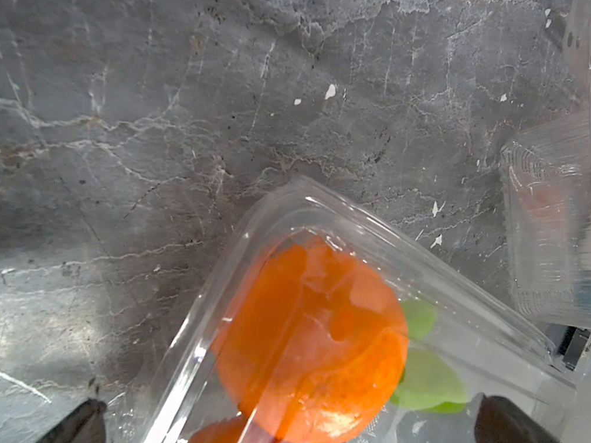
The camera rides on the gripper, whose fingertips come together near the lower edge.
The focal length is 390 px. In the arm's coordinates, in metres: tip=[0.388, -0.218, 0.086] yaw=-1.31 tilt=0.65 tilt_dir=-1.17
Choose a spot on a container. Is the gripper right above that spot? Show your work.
Container: at (256, 417)
Spot straight below the gripper: (182, 287)
Gap right in the image ≈ 0.006 m
Gap up in the image ≈ -0.028 m
Image right, in the arm's axes = (cos(yaw), sin(yaw)) = (cos(-1.31), sin(-1.31)) = (0.258, -0.966)
Image up, in the arm's axes = (-sin(yaw), cos(yaw)) = (0.966, 0.258)
Move = gap right × image right + gap up × image up = 0.006 × (0.258, -0.966) + (-0.028) × (0.966, 0.258) = (-0.025, -0.013) m
New position = tip + move = (0.388, -0.218) + (-0.025, -0.013) = (0.363, -0.231) m
Length of the move = √((-0.025)² + (-0.013)²) = 0.028 m
Lined up (within 0.02 m)? 0.028 ≥ 0.02, so no
